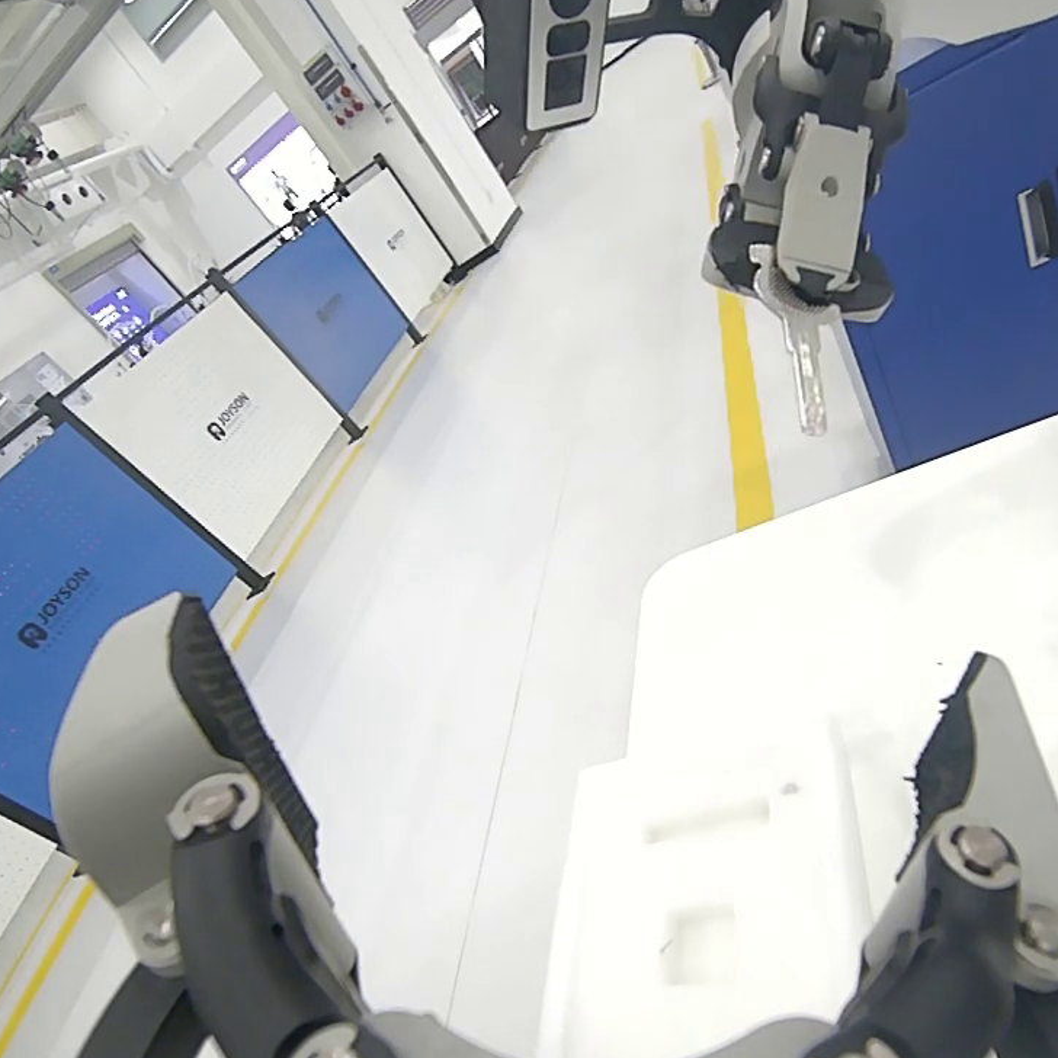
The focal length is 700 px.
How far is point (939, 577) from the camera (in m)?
0.55
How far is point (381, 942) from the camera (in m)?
1.43
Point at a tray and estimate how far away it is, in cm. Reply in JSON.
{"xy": [611, 887], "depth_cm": 47.4}
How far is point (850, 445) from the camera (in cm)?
171.2
